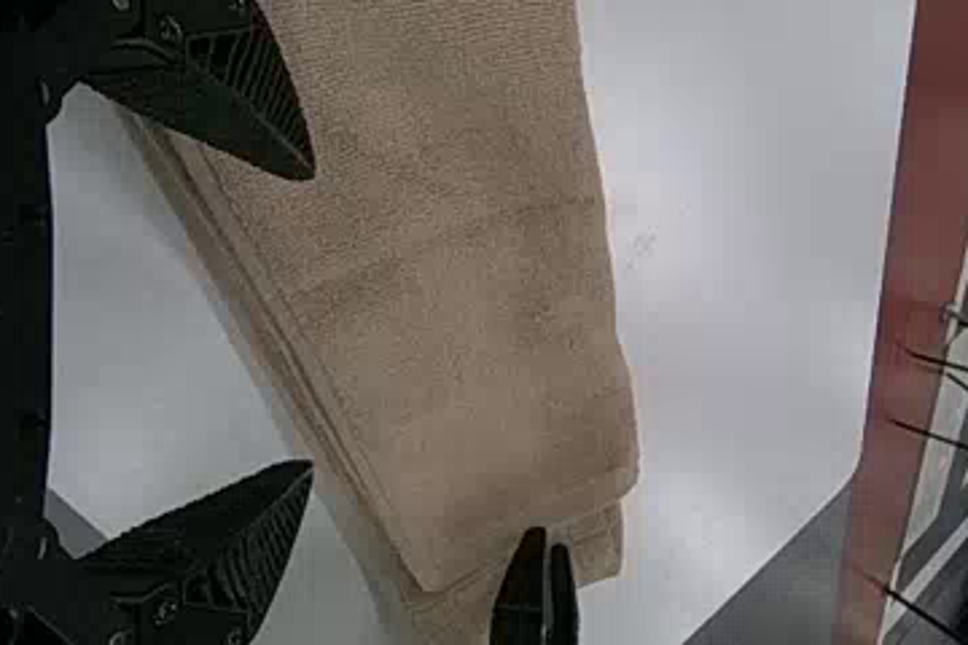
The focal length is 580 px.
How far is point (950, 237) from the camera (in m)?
2.815
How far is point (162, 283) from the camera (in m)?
0.217
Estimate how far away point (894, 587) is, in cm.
468.4
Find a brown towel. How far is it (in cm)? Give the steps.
Pixel: (415, 270)
Endpoints: (245, 311), (607, 258)
Span in the image = sqrt((607 - 245)**2 + (311 - 258)**2) = 366 px
True span ~ 17.5 cm
Distance from the camera = focal length * true span / span in the image = 580 * 17.5 / 366 = 27.7 cm
